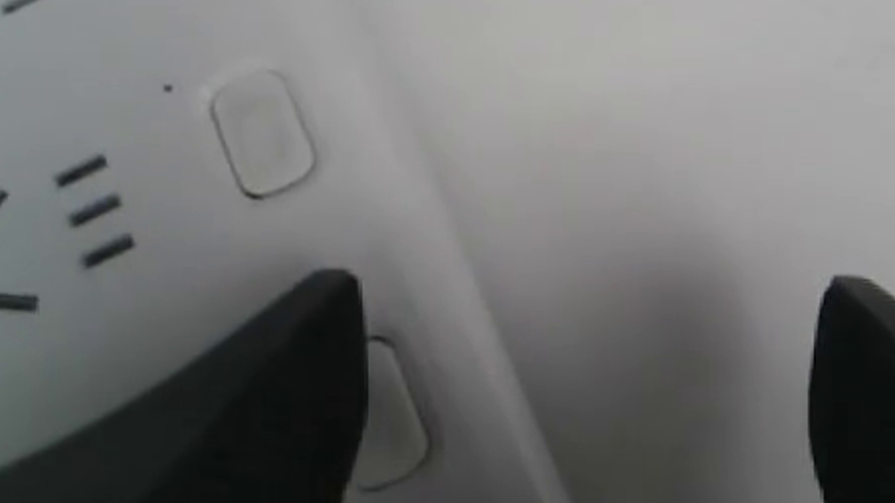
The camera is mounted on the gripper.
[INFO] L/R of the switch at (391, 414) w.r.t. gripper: left
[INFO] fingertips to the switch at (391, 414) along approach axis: 0.7 cm
